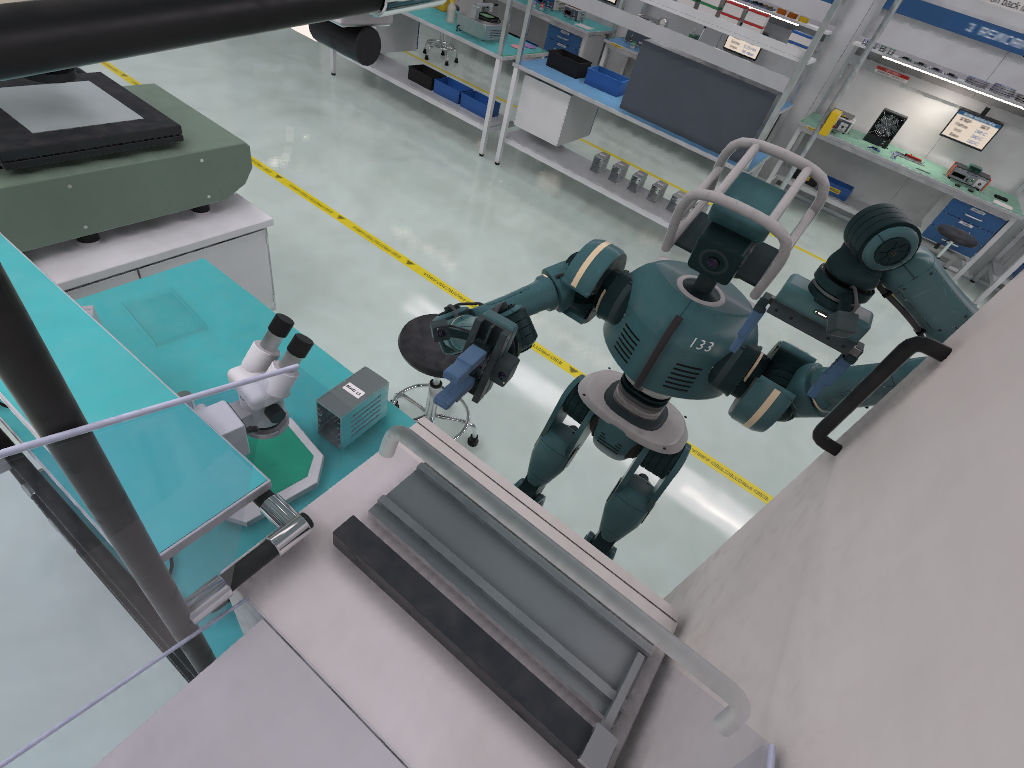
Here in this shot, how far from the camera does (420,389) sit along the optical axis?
8.167 feet

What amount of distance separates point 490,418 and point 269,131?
3160 mm

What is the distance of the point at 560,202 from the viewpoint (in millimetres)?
4300

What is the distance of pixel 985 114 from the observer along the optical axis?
4.596m

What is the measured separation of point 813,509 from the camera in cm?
62.6

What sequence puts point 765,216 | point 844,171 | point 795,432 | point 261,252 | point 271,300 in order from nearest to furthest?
point 765,216 < point 261,252 < point 271,300 < point 795,432 < point 844,171

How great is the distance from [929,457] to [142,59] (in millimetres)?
5960

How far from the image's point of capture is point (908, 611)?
1.100 feet

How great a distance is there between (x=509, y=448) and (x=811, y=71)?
540.7 cm

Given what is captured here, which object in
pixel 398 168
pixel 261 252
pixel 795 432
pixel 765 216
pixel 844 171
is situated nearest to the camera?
pixel 765 216

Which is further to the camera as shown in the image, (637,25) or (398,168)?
(398,168)

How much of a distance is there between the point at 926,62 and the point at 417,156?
15.341 feet

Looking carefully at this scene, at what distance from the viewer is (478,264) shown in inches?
132.47

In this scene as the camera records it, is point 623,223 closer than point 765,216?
No

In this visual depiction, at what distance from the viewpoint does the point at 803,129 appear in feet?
16.073

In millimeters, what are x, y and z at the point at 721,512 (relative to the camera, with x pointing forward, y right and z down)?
(2390, 976, 599)

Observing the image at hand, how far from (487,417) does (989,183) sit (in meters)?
5.591

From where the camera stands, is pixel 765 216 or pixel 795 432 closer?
pixel 765 216

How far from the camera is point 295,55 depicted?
17.286 ft

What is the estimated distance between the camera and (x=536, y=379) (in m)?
2.728

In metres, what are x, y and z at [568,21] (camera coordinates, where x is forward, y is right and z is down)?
(5.687, 0.626, -4.018)

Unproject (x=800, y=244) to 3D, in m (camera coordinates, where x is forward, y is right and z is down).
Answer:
(4.872, 2.740, -1.325)

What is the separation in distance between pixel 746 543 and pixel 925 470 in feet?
1.331
